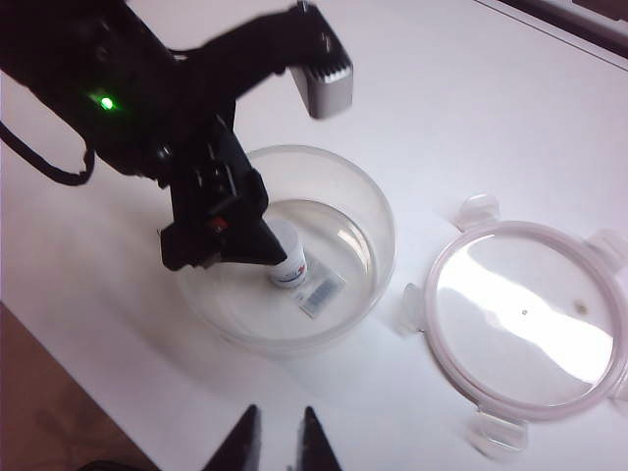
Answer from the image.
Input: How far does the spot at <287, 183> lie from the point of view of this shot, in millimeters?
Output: Around 395 millimeters.
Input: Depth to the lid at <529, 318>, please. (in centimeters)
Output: About 34.8 centimeters.
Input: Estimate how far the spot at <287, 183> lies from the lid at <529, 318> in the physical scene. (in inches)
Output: Roughly 8.9 inches in a straight line.
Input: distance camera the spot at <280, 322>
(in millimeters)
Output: Maybe 356 millimeters.
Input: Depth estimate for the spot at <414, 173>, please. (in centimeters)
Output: Maybe 41.0 centimeters.
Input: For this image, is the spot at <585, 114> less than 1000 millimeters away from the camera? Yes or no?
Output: yes
